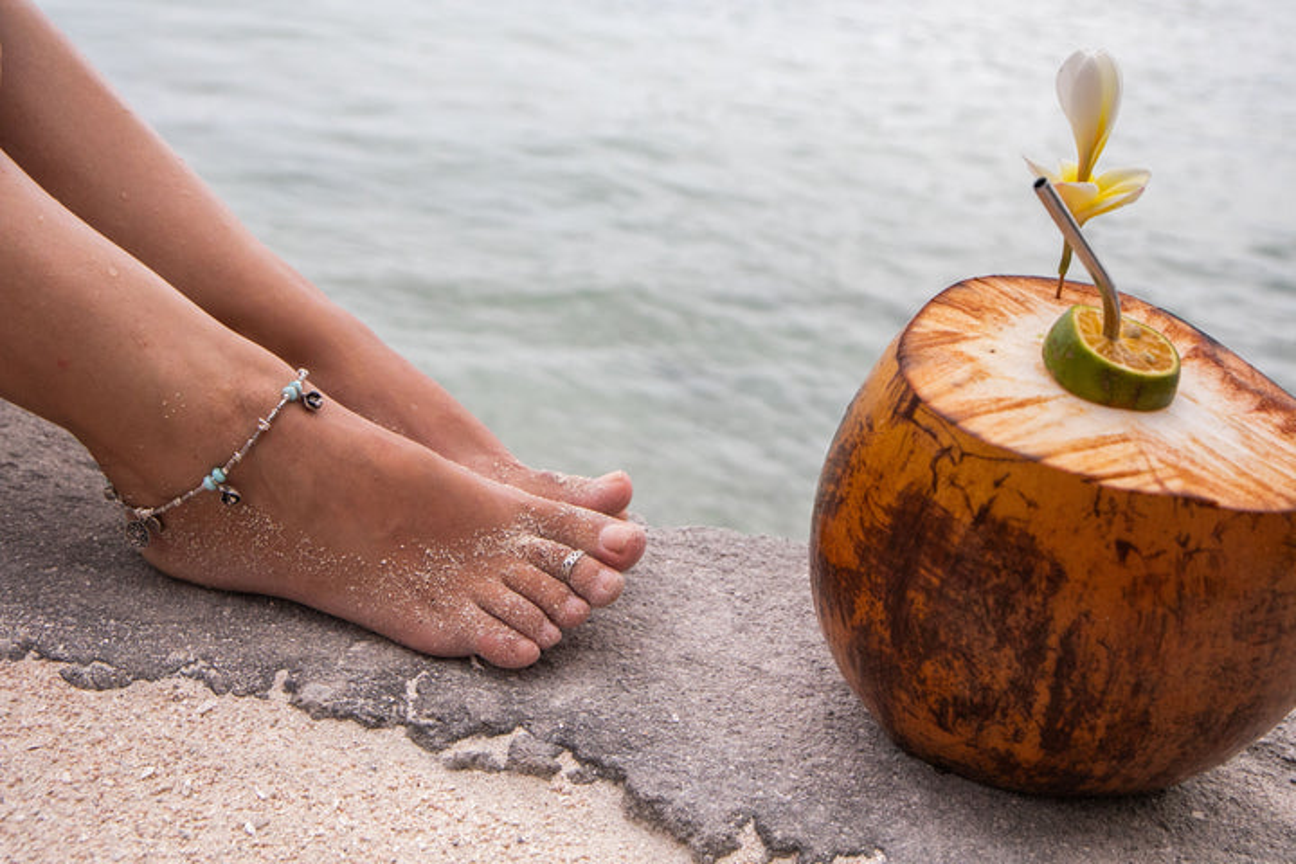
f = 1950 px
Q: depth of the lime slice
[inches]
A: 26.2
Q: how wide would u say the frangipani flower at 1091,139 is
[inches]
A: 1.7
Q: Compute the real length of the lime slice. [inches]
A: 1.9
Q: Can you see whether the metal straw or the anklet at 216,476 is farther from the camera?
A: anklet
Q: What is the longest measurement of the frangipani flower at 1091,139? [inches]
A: 3.4
